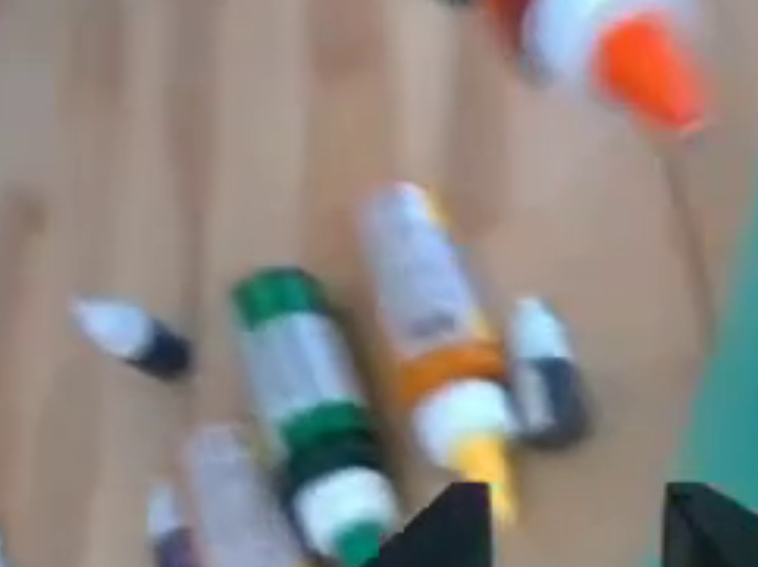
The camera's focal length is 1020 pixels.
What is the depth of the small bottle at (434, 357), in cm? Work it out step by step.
Real span ≈ 3.1 cm
Edge pixels: (397, 367), (497, 342)
Span in the image = √((497 − 397)² + (367 − 342)²) = 103 px
Distance from the camera = focal length × real span / span in the image = 1020 × 3.1 / 103 = 30.7 cm
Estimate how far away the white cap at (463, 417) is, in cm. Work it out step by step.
Real span ≈ 2.8 cm
Edge pixels: (421, 439), (505, 397)
Span in the image = √((505 − 421)² + (439 − 397)²) = 94 px
Distance from the camera = focal length × real span / span in the image = 1020 × 2.8 / 94 = 30.4 cm
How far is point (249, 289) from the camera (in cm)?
34.6
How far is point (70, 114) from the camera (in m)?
0.487
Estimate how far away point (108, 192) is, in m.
0.452
